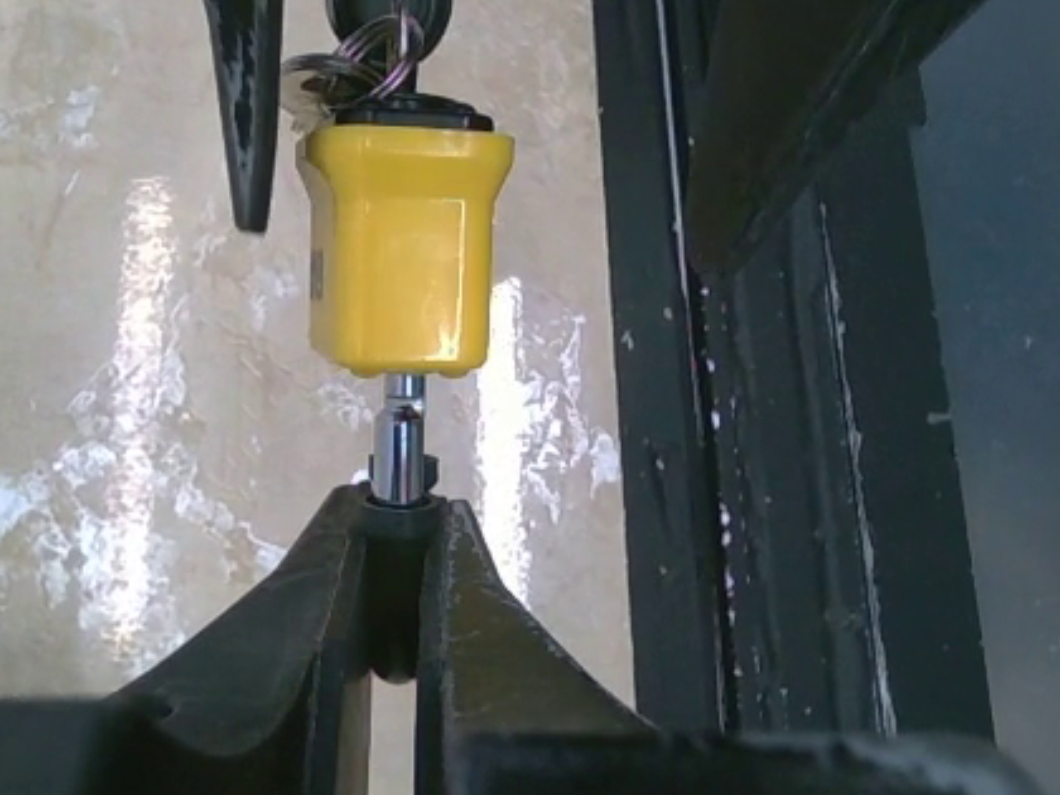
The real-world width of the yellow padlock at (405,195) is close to 25 mm.
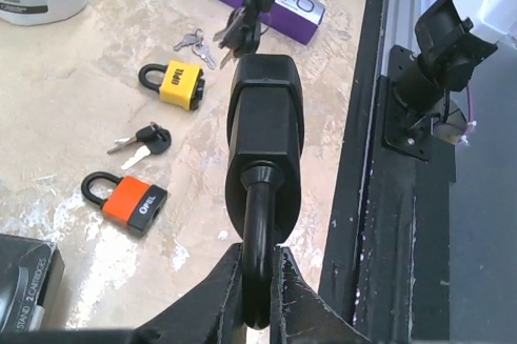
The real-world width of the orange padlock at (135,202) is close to 41 mm.
